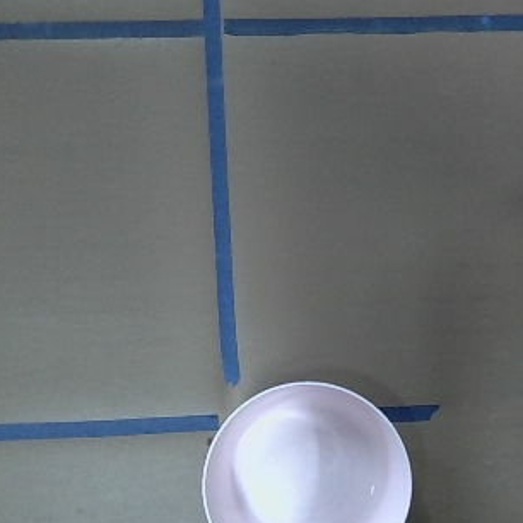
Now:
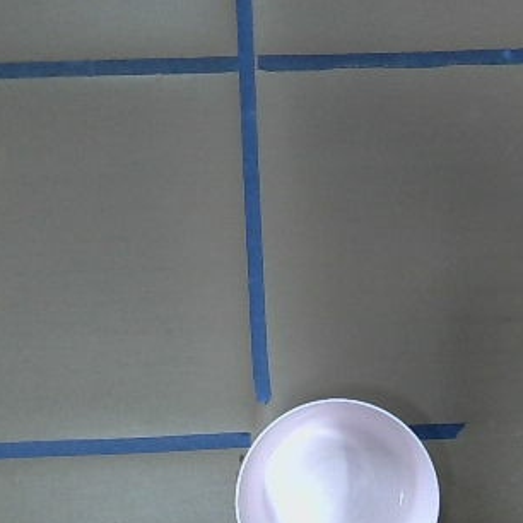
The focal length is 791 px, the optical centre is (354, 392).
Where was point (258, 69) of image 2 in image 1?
[225, 33]
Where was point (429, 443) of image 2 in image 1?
[402, 426]
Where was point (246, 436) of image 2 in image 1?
[214, 419]
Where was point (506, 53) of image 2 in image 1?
[484, 21]
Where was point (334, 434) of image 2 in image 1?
[305, 418]
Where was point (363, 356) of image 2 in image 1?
[334, 336]
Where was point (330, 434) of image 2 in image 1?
[301, 418]
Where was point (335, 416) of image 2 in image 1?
[306, 399]
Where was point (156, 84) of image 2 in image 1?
[117, 49]
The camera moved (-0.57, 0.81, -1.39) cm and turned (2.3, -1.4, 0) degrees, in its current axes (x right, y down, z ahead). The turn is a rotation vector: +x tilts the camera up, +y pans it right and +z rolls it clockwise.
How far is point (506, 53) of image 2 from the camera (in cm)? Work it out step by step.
Same point in image 1: (484, 21)
Lens distortion: small
Corrected for the turn = (484, 21) rotated by (-2.3, 1.4, 0) degrees = (501, 58)
Parallax in x = 501 − 506 = -5 px, too small to triangulate
Depth by eye ≈ 50.6 cm
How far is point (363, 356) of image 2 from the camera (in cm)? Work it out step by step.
Same point in image 1: (334, 336)
Lens distortion: small
Corrected for the turn = (334, 336) rotated by (-2.3, 1.4, 0) degrees = (353, 368)
Parallax in y = 368 − 356 = 12 px
Pixels from centre = 368 − 392 = -24 px
Depth = (focal length × move down − pixels from centre × move ahead) ÷ parallax = (791 × 0.81 − (-24) × (-1.39)) ÷ 12 = (640.71 − 33.36) ÷ 12 = 607.35 ÷ 12 = 50.6 cm
